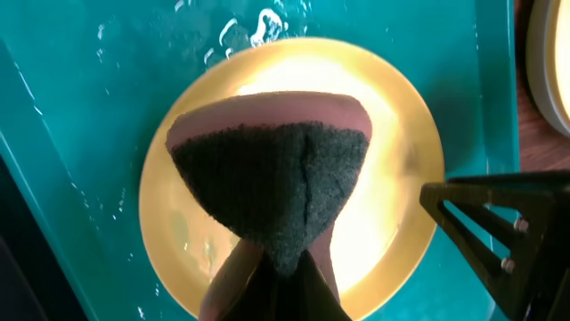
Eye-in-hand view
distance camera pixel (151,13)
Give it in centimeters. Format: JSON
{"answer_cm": 15.0}
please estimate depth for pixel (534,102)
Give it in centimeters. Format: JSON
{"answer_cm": 21.9}
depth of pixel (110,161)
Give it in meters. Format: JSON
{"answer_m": 0.160}
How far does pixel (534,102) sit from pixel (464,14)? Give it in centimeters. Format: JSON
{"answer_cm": 9.3}
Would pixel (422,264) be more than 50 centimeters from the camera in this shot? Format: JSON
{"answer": false}
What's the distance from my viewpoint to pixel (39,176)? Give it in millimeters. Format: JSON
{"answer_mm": 144}
